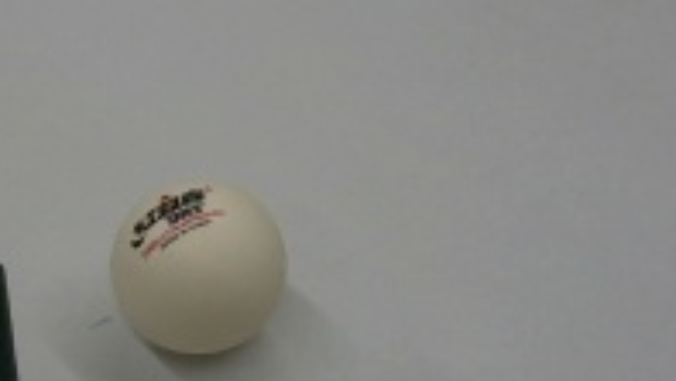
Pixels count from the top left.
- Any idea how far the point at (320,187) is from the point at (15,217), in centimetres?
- 8.9 cm
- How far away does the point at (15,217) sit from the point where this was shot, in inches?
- 7.7 in
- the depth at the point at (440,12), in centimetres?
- 33.8 cm
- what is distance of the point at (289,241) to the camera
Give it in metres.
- 0.210 m
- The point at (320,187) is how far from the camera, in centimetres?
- 23.1 cm
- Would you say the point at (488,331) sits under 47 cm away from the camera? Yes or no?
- yes
